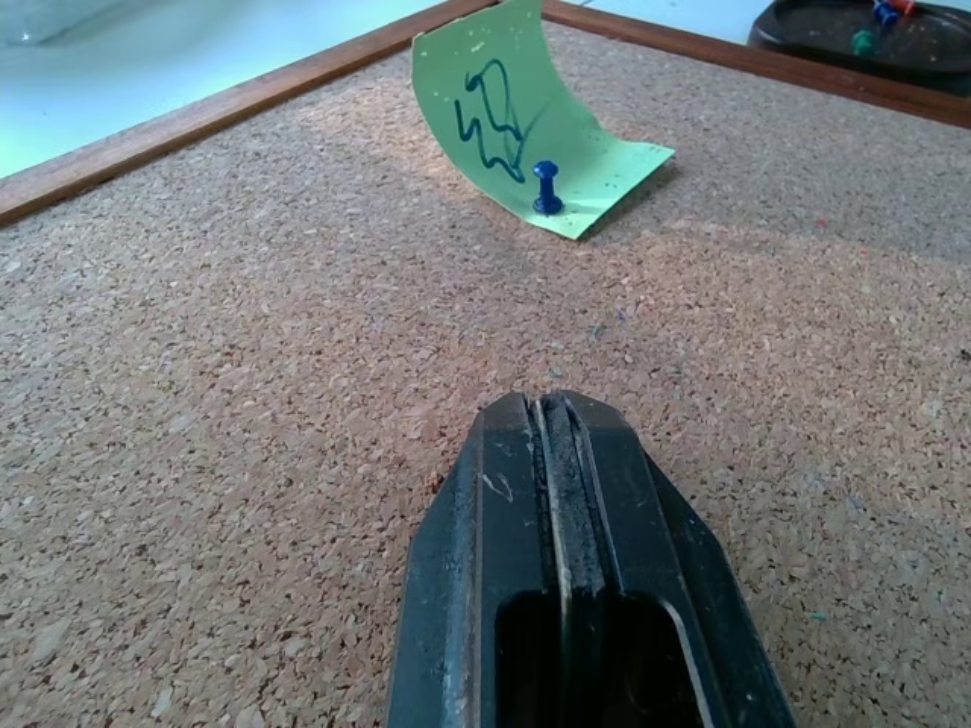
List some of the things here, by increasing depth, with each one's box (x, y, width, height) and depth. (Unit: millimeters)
- cork board: [0, 26, 971, 702]; 120 mm
- blue push pin: [533, 161, 30, 54]; 156 mm
- green sticky note: [413, 0, 261, 240]; 166 mm
- green push pin: [851, 29, 24, 27]; 244 mm
- black tray: [748, 0, 223, 96]; 246 mm

